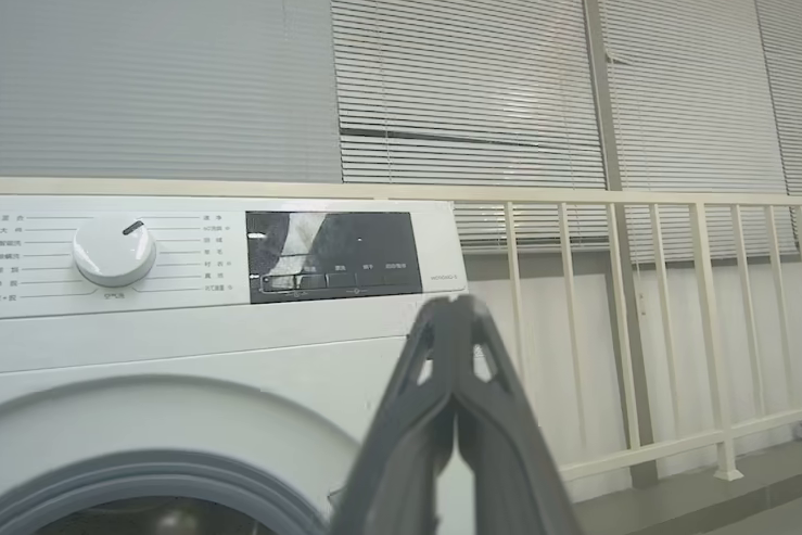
A person stands in front of the camera, facing it. Which of their hands, left or right, is nearer to the white rotary knob? right
If the camera pans steadily, which direction, right or left, makes the white rotary knob drop out of view soonest? right
